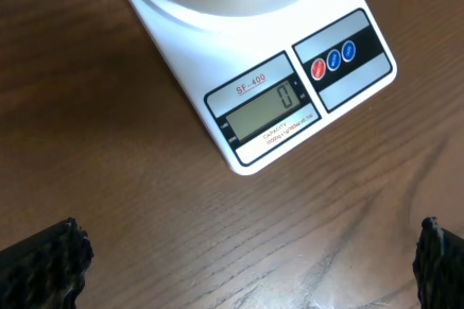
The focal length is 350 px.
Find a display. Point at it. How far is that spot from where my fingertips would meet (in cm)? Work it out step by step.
Where the fingertips would meet: at (251, 245), depth ≈ 9.5 cm
Display: at (277, 101), depth ≈ 23.8 cm
Forward = object depth - fingertip depth = 23.8 - 9.5 = 14.3 cm
Right of the fingertips ≈ 1.6 cm
Down from the fingertips ≈ -4.9 cm
Total distance = √(forward² + right² + down²) = √(14.3² + 1.6² + (-4.9)²) = 15.2 cm
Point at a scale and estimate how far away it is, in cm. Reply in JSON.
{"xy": [277, 69], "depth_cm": 23.8}
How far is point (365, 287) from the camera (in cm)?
25.0
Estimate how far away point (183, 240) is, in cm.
22.7
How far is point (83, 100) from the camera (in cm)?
22.5
